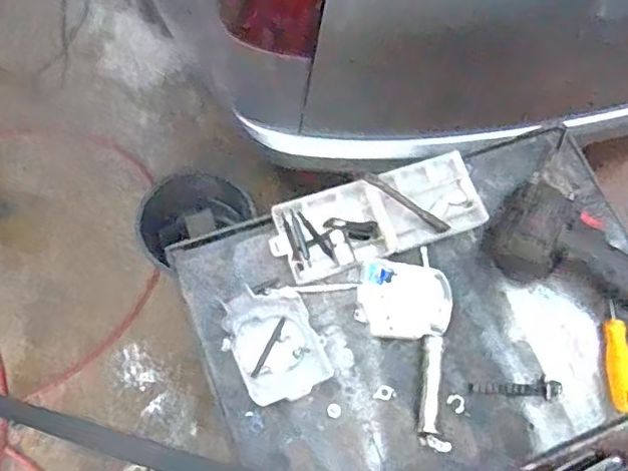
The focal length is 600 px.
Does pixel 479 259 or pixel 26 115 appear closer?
pixel 479 259

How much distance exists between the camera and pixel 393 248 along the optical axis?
621 mm

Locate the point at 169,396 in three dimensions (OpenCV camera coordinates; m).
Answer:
(-0.334, 0.371, 1.378)

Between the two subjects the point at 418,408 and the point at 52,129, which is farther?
the point at 52,129

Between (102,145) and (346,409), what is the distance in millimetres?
1242

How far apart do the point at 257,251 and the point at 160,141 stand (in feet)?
3.490

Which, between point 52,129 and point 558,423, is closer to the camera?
point 558,423

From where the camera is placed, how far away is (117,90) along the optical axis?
5.415ft

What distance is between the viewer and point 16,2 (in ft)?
5.917

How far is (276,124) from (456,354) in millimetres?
807

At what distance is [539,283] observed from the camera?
630 mm

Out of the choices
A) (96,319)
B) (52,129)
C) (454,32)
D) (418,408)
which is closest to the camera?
(418,408)

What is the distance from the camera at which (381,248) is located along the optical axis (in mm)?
619

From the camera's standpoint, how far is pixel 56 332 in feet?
4.614

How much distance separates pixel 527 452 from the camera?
0.563 m

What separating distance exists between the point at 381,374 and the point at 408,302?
7.5cm

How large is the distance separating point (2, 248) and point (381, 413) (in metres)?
1.221

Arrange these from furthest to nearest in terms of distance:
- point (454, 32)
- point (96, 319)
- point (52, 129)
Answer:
point (52, 129)
point (96, 319)
point (454, 32)

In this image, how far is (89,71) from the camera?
1.688 meters

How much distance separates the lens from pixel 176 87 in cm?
165.2

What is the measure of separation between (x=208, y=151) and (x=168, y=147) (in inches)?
4.35

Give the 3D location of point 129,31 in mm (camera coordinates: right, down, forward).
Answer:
(-541, -600, 1758)

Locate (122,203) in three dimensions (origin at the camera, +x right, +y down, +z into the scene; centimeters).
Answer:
(-48.8, -8.1, 152.7)
